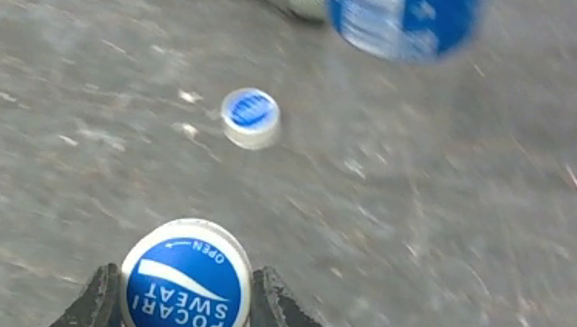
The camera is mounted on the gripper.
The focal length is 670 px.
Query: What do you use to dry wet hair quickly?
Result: A hair dryer
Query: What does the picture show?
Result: It shows a blue and white Pocari Sweat cap between dark gripper fingers, with another blue and white cap on a grey surface behind it.
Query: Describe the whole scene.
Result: A grey, streaky surface fills most of the view, with a small blue and white cap lying on it. At the bottom, dark gripper fingers are on either side of a round Pocari Sweat cap. A blurry blue and white object and part of something greenish are cut off at the top edge.
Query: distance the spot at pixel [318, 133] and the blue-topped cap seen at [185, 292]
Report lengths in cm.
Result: The distance is about 25 cm.
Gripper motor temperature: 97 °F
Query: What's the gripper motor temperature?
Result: 97 °F
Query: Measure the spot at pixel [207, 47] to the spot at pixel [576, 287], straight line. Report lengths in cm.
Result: They're about 25 cm apart.
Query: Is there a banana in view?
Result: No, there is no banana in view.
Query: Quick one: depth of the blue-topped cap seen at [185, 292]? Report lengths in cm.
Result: The blue-topped cap seen at [185, 292] sits about 13 cm away.
